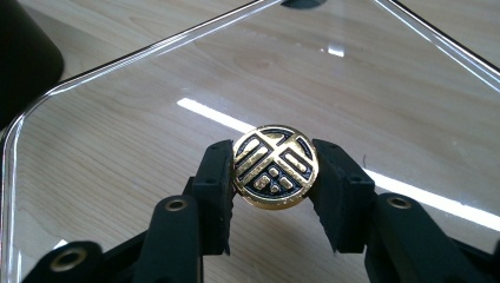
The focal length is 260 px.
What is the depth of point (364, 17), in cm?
21.6
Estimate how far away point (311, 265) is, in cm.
12.4
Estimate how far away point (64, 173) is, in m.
0.155
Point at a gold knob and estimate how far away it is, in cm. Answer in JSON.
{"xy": [276, 168], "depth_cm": 9.2}
